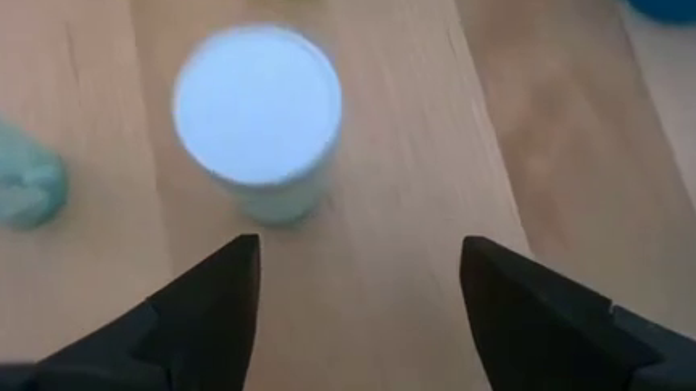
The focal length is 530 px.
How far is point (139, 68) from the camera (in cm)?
14.7
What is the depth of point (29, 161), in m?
0.122
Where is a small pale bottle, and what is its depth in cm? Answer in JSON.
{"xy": [258, 118], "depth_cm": 8.0}
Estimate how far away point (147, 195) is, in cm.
13.9
